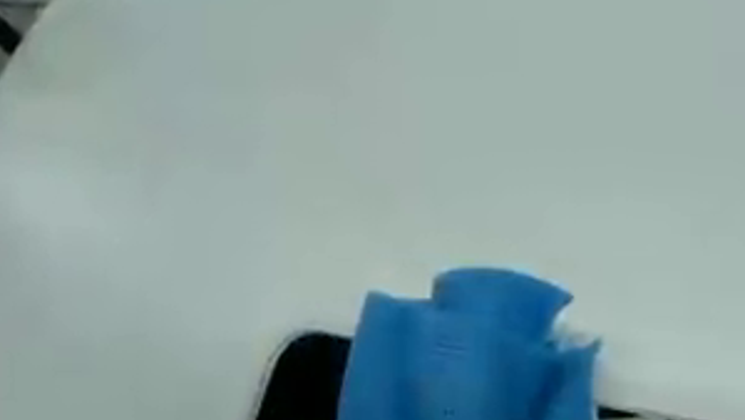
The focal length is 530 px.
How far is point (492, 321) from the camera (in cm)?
11.3
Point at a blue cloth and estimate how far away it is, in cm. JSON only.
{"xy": [460, 381], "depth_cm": 10.7}
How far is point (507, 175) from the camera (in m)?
0.17
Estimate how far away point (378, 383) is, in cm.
11.8
